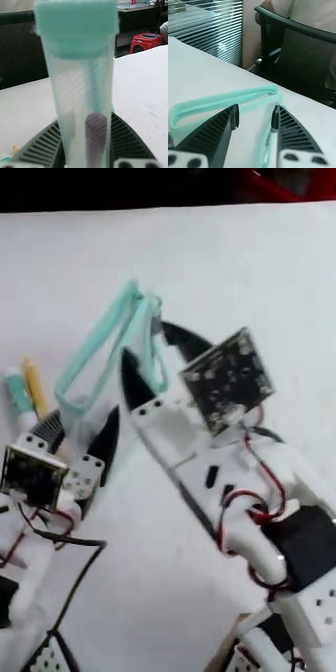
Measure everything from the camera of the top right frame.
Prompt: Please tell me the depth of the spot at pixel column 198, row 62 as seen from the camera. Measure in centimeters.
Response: Roughly 57.0 centimeters.

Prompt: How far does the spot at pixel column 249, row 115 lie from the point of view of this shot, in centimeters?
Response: Roughly 41.7 centimeters.

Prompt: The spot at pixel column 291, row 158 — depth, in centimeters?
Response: Roughly 7.7 centimeters.

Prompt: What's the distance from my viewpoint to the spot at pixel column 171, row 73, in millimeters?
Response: Its depth is about 495 millimeters.

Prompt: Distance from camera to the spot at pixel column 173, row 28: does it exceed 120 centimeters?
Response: No

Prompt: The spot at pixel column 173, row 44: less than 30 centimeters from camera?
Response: No

